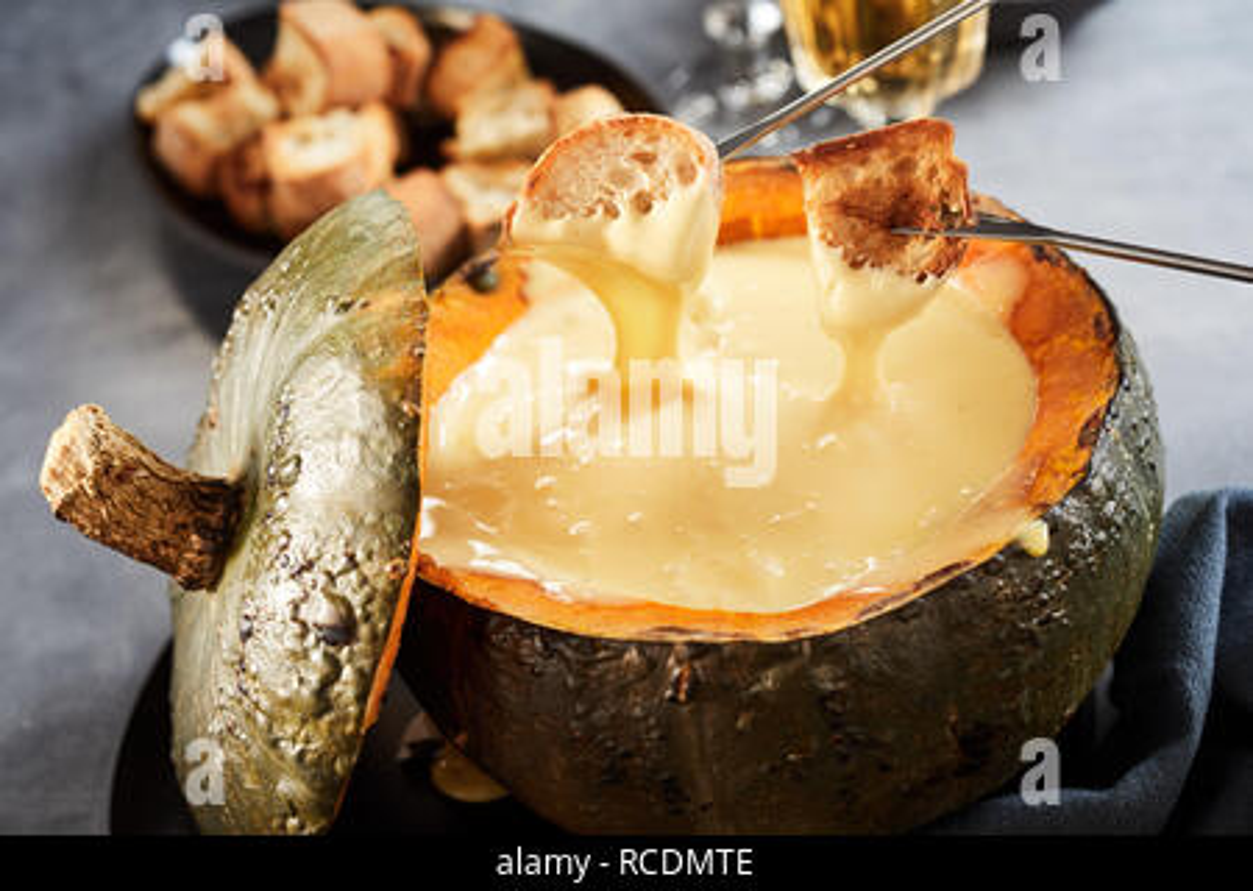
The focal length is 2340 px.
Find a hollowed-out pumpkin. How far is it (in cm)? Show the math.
Location: (831, 658)
Opposite edges: (446, 730), (1159, 502)
Size in pixels = √((1159 - 446)² + (730 - 502)²) = 749 px
Real size ≈ 20.5 cm
Distance = focal length · real size / size in pixels = 2340 · 20.5 / 749 = 64.0 cm
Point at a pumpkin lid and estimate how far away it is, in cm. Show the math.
Location: (277, 519)
Opposite edges: (232, 831), (332, 213)
Size in pixels = √((332 - 232)² + (831 - 213)²) = 626 px
Real size ≈ 16.9 cm
Distance = focal length · real size / size in pixels = 2340 · 16.9 / 626 = 63.2 cm
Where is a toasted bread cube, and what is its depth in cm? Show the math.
Location: (886, 196)
Opposite edges: (800, 171), (970, 218)
Size in pixels = √((970 - 800)² + (218 - 171)²) = 176 px
Real size ≈ 5.0 cm
Distance = focal length · real size / size in pixels = 2340 · 5.0 / 176 = 66.5 cm
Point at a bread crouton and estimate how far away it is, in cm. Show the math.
Location: (627, 196)
Opposite edges: (524, 193), (719, 201)
Size in pixels = √((719 - 524)² + (201 - 193)²) = 195 px
Real size ≈ 5.3 cm
Distance = focal length · real size / size in pixels = 2340 · 5.3 / 195 = 63.6 cm
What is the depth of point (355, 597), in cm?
60.3
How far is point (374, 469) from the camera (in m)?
0.605
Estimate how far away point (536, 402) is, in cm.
71.7
